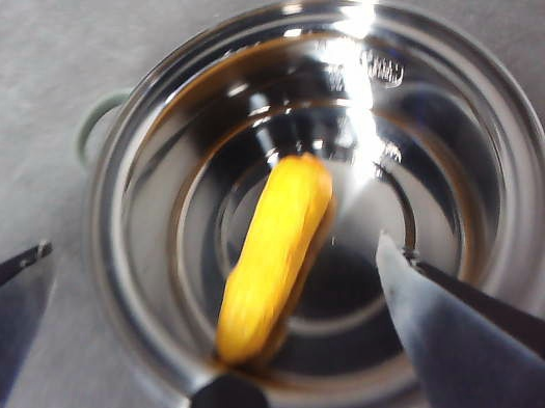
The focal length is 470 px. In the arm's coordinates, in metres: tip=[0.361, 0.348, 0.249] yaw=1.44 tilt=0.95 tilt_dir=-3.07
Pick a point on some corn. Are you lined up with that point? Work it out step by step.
Corn: at (280, 249)
Where the gripper would land, going straight down: (298, 360)
Offset right in the picture ≈ 0.000 m
Offset up in the picture ≈ 0.054 m
Picture right, in the arm's axes = (cos(yaw), sin(yaw)) = (cos(1.44), sin(1.44)) = (0.130, 0.991)
Picture up, in the arm's axes = (-sin(yaw), cos(yaw)) = (-0.991, 0.130)
Move = offset right * picture right + offset up * picture up = 0.000 * (0.130, 0.991) + 0.054 * (-0.991, 0.130) = (-0.054, 0.007) m
Target = tip + move = (0.361, 0.348) + (-0.054, 0.007) = (0.307, 0.355) m
Length of the move = sqrt((-0.054)^2 + 0.007^2) = 0.054 m
Lined up (within 0.02 m)? 0.054 >= 0.02, so no
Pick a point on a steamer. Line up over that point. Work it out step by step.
Steamer: at (141, 167)
Where the gripper would land, going straight down: (298, 360)
Offset right in the picture ≈ -0.081 m
Offset up in the picture ≈ 0.105 m
Picture right, in the arm's axes = (cos(yaw), sin(yaw)) = (cos(1.44), sin(1.44)) = (0.130, 0.991)
Picture up, in the arm's axes = (-sin(yaw), cos(yaw)) = (-0.991, 0.130)
Move = offset right * picture right + offset up * picture up = -0.081 * (0.130, 0.991) + 0.105 * (-0.991, 0.130) = (-0.115, -0.067) m
Target = tip + move = (0.361, 0.348) + (-0.115, -0.067) = (0.246, 0.281) m
Length of the move = sqrt((-0.115)^2 + (-0.067)^2) = 0.133 m
Lined up before moving (within 0.02 m)? 0.133 >= 0.02, so no
